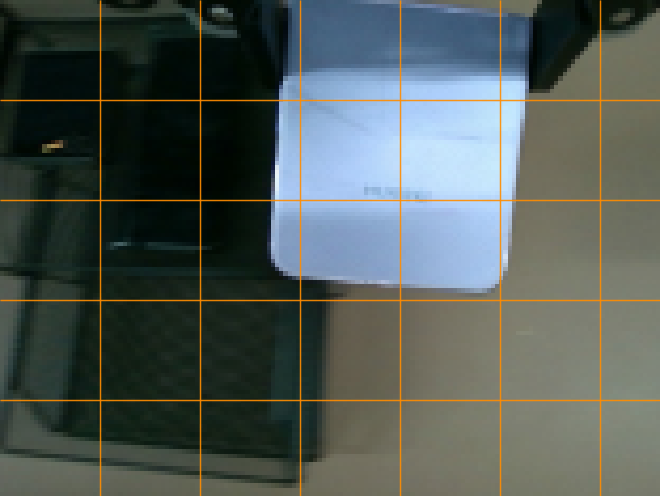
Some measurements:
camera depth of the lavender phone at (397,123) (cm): 14.2
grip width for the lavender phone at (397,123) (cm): 7.4
